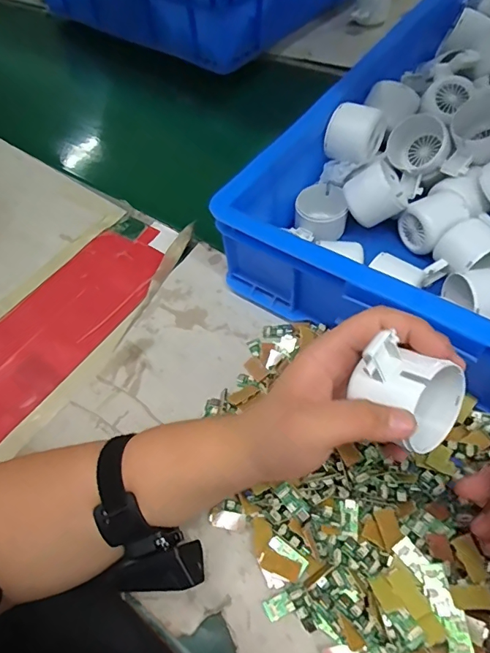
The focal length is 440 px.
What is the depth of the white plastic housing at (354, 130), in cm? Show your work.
Edges: (354, 103), (354, 164)
Real span ≈ 6.8 cm
Span in pixels = 164 − 103 = 61 px
Depth = focal length × real span / span in pixels = 440 × 6.8 / 61 = 49.0 cm
